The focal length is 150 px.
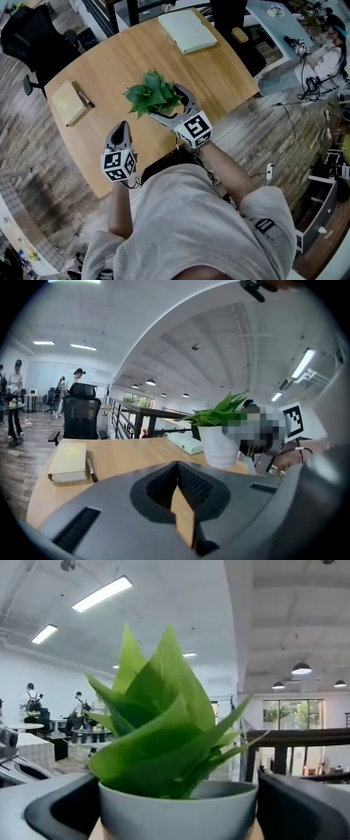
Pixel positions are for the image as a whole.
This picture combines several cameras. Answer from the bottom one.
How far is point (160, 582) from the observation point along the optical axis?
106.21 inches

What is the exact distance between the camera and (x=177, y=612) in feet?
12.162

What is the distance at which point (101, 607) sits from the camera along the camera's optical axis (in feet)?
10.843

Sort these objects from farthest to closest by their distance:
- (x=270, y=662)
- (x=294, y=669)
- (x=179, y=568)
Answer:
1. (x=270, y=662)
2. (x=294, y=669)
3. (x=179, y=568)

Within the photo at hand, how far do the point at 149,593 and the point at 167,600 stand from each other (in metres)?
0.483

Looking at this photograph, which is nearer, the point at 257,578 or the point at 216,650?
the point at 257,578

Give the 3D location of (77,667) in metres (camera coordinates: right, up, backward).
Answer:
(-3.834, 1.283, -5.274)

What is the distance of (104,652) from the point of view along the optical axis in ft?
19.777

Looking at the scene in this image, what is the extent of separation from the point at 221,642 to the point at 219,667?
3.075ft

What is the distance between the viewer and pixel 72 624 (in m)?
3.857

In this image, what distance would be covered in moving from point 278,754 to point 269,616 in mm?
4217

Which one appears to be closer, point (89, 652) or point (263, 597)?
point (263, 597)

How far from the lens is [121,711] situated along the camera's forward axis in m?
0.086

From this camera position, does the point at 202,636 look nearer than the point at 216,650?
Yes

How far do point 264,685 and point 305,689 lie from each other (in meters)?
1.866

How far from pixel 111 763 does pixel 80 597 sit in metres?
4.309

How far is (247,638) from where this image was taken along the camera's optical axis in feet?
6.571

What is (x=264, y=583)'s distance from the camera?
2382 millimetres

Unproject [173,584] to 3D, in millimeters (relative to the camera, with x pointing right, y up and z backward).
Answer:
(-41, 2447, -2765)

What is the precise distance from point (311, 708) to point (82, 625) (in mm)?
9254

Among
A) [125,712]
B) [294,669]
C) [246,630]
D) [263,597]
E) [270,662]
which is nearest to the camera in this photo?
[125,712]

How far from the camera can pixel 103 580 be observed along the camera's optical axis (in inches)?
97.58

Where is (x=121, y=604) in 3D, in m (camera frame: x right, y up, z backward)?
(-1.356, 2.388, -3.334)
